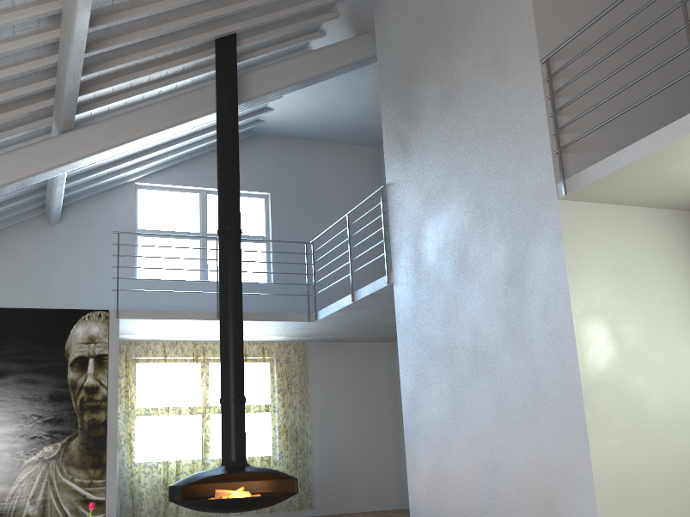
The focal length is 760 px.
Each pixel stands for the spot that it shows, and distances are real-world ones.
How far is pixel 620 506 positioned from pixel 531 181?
2313mm

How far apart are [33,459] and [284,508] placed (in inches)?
352

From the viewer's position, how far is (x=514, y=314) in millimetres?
5776

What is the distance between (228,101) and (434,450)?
3934 millimetres

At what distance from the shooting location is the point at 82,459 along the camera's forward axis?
327 inches

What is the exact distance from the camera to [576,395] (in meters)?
5.09

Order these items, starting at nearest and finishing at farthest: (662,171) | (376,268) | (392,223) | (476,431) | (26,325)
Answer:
(662,171), (476,431), (392,223), (26,325), (376,268)

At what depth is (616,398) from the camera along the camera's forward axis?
5133mm

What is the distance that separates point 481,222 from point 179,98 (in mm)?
3690

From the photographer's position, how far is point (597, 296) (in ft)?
17.4

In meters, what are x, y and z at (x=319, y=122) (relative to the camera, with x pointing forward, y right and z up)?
(11.68, -0.40, 2.09)

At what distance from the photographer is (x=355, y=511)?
36.3 feet

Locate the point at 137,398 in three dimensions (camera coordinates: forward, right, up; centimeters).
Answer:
(1529, -421, -283)

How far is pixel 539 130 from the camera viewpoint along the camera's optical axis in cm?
560

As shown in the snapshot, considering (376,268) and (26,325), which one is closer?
(26,325)

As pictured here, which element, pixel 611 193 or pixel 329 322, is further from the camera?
pixel 329 322

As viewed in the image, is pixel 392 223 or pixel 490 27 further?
pixel 392 223

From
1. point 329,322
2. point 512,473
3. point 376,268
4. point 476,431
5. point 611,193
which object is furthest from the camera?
point 376,268

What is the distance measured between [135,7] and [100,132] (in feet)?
5.33

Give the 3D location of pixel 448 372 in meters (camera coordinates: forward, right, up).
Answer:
(6.61, 0.90, -0.99)

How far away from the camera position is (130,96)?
8069 mm

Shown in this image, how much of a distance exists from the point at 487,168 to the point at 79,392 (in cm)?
521

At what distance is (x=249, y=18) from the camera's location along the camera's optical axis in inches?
309
